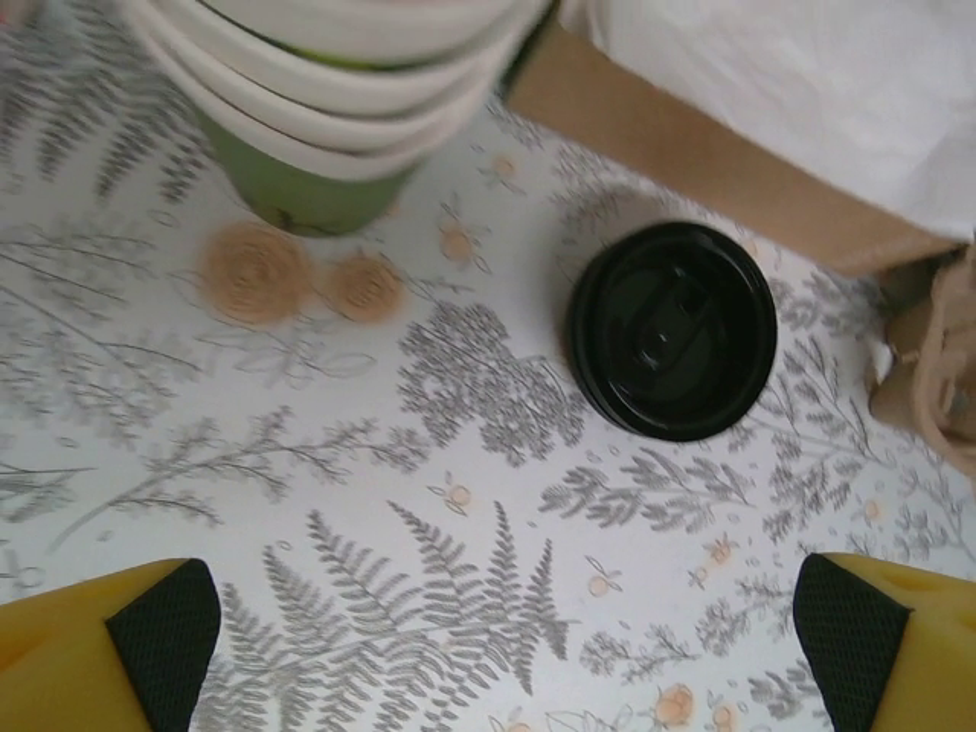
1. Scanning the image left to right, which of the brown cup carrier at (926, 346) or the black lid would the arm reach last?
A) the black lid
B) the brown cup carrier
B
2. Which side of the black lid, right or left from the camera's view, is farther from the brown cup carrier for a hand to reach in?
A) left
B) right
A
